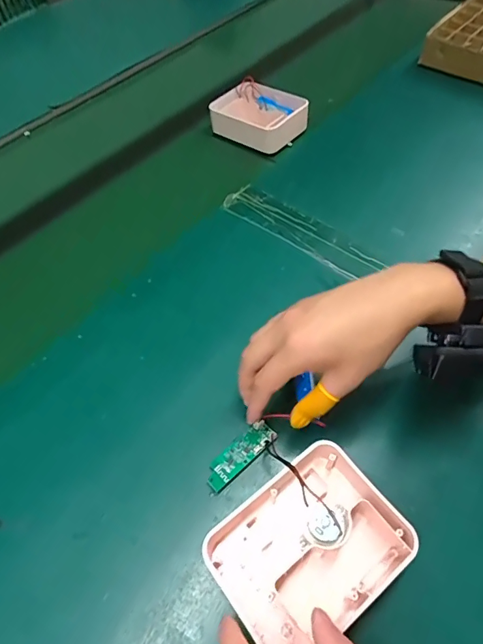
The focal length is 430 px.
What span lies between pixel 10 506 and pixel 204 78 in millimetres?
1252

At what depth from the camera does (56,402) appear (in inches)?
19.13

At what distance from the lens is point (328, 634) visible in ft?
0.85

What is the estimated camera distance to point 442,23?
0.71m

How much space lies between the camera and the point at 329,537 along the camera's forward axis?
11.93 inches

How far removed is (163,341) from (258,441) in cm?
18.6

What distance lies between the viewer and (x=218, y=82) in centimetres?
130.2

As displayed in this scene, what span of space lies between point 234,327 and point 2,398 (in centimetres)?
26.5

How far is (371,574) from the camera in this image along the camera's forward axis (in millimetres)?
312

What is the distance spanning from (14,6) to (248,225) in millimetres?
1049

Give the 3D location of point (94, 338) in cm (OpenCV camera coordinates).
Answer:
(-17.2, 1.9, 50.2)

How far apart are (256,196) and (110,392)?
0.31 meters

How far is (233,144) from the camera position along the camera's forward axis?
0.65 m

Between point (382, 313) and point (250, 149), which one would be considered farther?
point (250, 149)

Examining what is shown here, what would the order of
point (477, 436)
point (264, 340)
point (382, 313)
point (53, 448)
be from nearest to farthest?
point (382, 313)
point (264, 340)
point (477, 436)
point (53, 448)

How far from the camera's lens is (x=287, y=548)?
32.4 centimetres

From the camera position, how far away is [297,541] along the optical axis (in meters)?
0.32

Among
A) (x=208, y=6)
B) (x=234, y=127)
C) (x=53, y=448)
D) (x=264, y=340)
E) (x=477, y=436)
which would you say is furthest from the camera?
(x=208, y=6)

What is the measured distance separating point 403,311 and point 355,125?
53.2 centimetres

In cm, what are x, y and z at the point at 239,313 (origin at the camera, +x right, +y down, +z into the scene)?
(-0.3, -0.9, 48.3)

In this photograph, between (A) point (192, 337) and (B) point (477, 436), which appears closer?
(B) point (477, 436)

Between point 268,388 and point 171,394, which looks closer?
point 268,388

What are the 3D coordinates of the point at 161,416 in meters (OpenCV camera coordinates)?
(-0.094, 0.111, 0.507)
